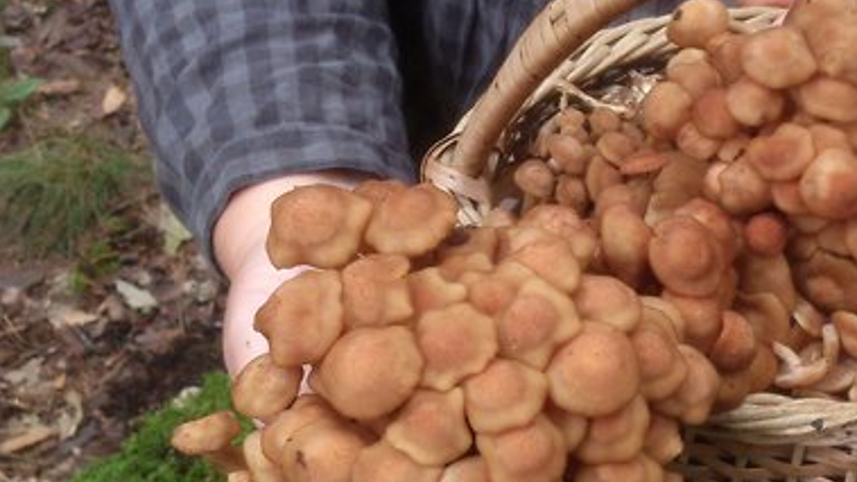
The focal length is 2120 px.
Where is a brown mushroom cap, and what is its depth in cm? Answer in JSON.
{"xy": [369, 372], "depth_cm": 80.1}
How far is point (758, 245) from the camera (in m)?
0.961
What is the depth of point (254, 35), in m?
1.140
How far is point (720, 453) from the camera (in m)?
0.931
